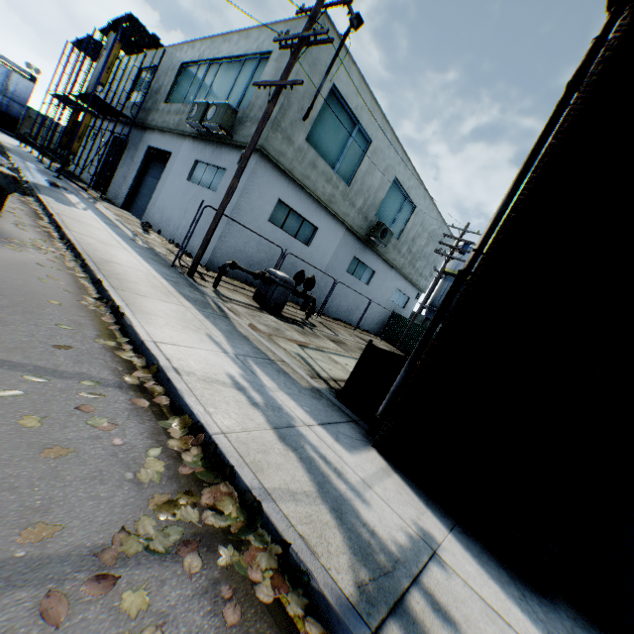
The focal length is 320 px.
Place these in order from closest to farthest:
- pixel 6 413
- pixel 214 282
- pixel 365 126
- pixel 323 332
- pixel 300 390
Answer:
pixel 6 413, pixel 300 390, pixel 214 282, pixel 323 332, pixel 365 126

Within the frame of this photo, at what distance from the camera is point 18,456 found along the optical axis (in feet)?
6.81

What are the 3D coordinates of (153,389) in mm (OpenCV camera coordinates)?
(-1798, 799, 3477)

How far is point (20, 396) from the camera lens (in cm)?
253

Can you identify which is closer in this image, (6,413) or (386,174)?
(6,413)

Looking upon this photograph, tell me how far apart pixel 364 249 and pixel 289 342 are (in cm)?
1205

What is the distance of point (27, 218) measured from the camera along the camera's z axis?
744 centimetres

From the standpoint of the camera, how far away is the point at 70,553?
1.72m

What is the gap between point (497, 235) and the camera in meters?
4.18

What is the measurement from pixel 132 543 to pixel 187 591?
1.43 ft

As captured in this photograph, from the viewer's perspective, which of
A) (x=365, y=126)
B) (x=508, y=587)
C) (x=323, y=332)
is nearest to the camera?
(x=508, y=587)

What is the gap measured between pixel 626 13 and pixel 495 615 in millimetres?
6709

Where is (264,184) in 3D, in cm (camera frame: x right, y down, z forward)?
(-205, -520, 1247)

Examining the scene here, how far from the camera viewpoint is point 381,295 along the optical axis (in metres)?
22.4

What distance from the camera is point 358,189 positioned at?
15.9 meters

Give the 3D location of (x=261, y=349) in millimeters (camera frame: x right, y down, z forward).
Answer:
(-1109, 638, 6281)

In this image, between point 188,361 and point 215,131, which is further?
point 215,131

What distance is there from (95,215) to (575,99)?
13603 millimetres

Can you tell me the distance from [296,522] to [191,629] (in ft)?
3.08

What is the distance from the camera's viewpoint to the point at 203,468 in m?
2.76

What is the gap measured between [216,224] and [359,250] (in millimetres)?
10503

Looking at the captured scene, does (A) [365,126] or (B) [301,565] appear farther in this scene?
(A) [365,126]

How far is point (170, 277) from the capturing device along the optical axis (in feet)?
26.8
